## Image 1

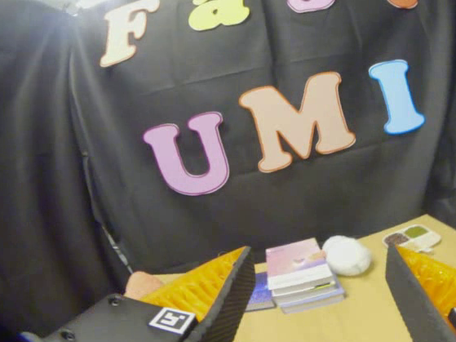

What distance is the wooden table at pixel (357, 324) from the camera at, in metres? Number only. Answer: 0.445
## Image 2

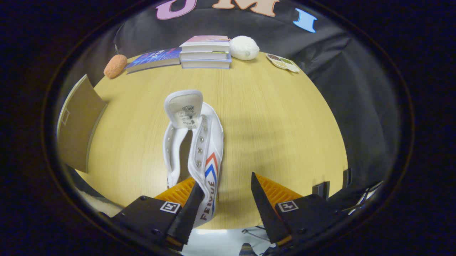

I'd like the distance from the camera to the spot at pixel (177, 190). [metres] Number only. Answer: 0.098
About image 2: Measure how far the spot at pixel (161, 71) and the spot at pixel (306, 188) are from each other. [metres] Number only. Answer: 0.589
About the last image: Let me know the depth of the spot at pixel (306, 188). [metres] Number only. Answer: 0.196
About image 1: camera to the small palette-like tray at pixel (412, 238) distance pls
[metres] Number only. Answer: 0.633
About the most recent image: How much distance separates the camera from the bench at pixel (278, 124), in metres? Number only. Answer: 0.264
